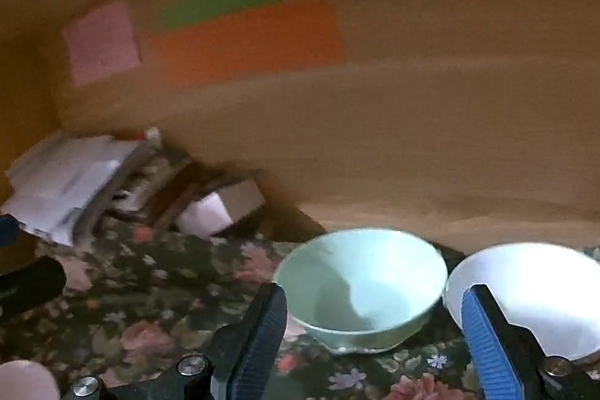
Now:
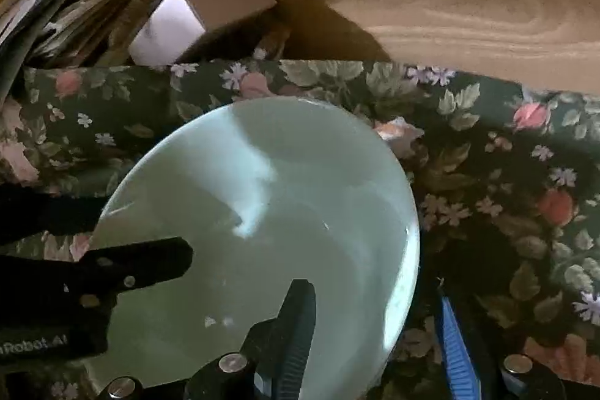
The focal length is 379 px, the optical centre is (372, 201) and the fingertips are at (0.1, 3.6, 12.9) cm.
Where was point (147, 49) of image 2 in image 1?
[193, 223]
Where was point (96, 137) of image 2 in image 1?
[154, 272]
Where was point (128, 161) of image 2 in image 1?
[163, 290]
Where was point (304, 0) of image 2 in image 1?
[283, 203]
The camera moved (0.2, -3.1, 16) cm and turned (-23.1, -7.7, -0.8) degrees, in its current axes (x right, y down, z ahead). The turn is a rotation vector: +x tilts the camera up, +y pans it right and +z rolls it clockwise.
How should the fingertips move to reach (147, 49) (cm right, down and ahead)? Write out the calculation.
Same point in image 1: (193, 223)
Lens distortion: too large to triangulate
Depth ≈ 17.6 cm
Right of the camera ≈ -12.9 cm
Down from the camera ≈ -8.7 cm
From the fingertips = (right, down, depth) − fingertips = (-12.9, -8.7, 17.6) − (0.1, 3.6, 12.9) = (-13.0, -12.3, 4.7) cm
Between the fingers? no
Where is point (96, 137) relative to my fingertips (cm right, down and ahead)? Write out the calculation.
Same point in image 1: (154, 272)
Lens distortion: too large to triangulate
Depth ≈ 18.7 cm
Right of the camera ≈ -17.1 cm
Down from the camera ≈ -4.0 cm
From the fingertips = (right, down, depth) − fingertips = (-17.1, -4.0, 18.7) − (0.1, 3.6, 12.9) = (-17.2, -7.6, 5.8) cm
Between the fingers? no
